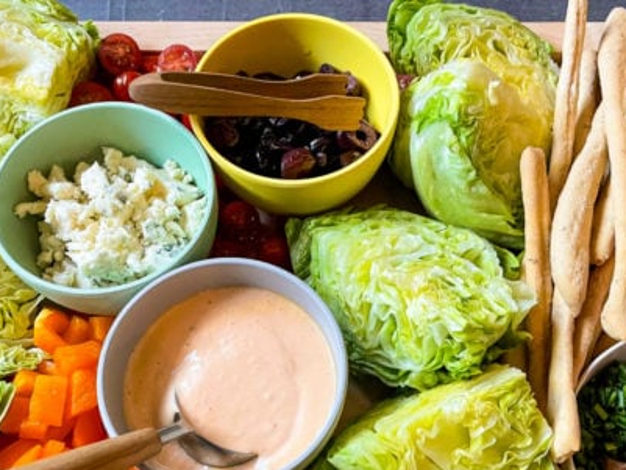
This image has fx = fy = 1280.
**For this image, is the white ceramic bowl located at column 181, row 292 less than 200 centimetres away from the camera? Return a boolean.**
True

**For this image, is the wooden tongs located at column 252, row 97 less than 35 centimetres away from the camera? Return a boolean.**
False

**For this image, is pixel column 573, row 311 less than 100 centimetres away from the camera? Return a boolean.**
True

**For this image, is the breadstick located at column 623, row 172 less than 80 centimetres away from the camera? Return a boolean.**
True

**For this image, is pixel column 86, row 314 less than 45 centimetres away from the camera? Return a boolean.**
False

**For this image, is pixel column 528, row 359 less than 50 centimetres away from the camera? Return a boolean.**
False

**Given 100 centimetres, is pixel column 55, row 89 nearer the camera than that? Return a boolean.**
True

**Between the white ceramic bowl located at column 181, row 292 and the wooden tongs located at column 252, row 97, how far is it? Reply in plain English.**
That's roughly 10.4 centimetres.

